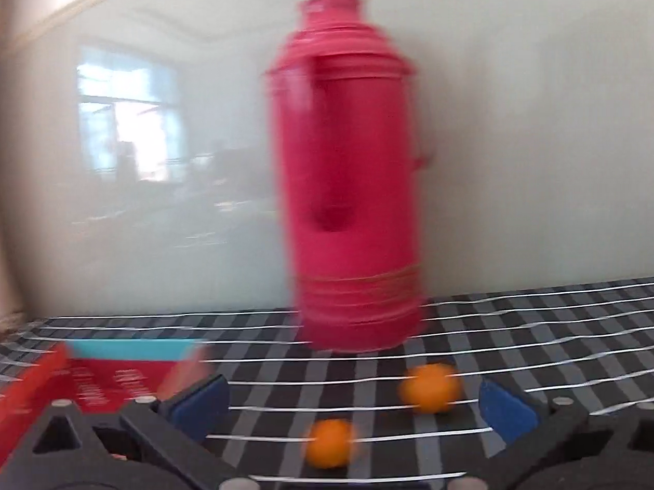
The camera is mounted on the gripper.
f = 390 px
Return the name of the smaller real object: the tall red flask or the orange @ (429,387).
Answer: The orange.
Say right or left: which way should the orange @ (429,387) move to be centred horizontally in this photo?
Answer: Left.
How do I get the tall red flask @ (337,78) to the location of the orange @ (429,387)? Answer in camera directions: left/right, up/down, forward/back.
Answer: 6.9 cm right, then 24.9 cm down, then 2.1 cm back.
